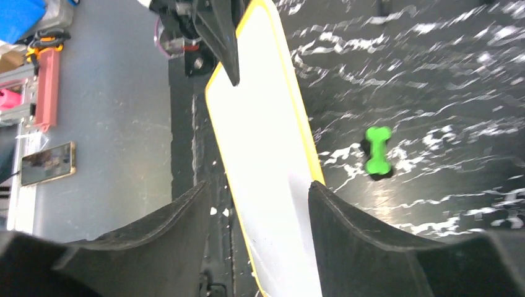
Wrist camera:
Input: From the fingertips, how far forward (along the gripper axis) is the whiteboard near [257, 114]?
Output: 4.1 inches.
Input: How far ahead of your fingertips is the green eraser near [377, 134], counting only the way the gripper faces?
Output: 8.0 inches.
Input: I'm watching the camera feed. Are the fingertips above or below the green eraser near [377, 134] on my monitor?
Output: Below.
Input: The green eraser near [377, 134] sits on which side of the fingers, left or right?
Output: Right.
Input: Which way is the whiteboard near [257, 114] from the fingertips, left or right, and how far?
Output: Right by 0.2 inches.
